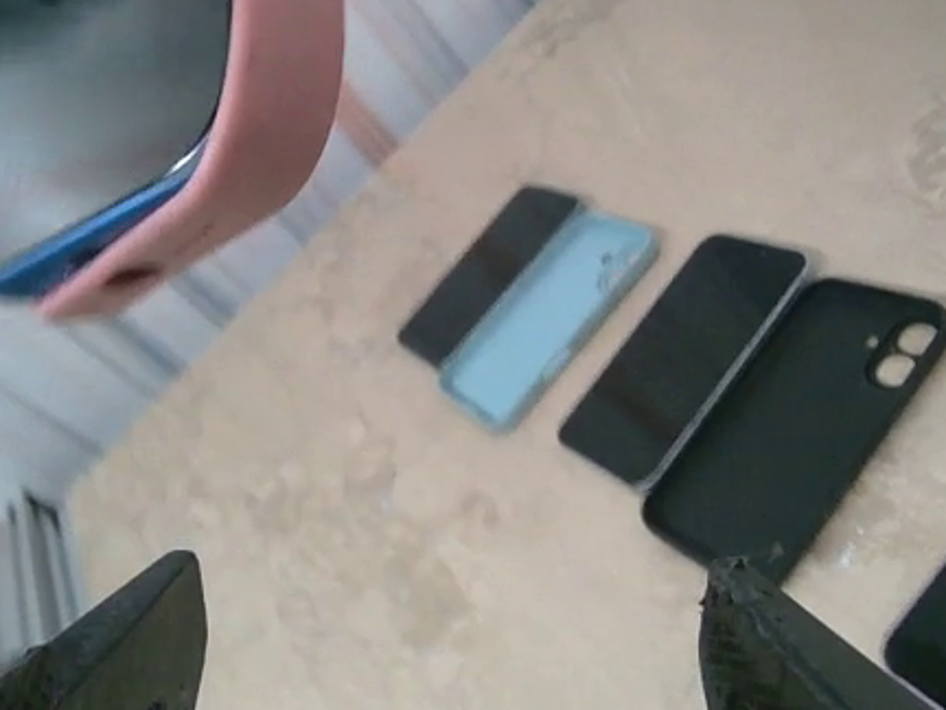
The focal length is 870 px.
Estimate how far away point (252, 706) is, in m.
0.467
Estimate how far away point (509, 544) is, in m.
0.433
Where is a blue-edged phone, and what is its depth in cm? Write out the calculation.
Location: (596, 257)
Endpoints: (467, 408), (627, 219)
Span in pixels = √((627 − 467)² + (408 − 219)²) = 248 px
True span ≈ 15.2 cm
Distance from the camera = focal length × true span ÷ span in pixels = 870 × 15.2 ÷ 248 = 53.3 cm
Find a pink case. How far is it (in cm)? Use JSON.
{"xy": [270, 128], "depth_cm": 7.9}
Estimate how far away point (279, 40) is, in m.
0.077
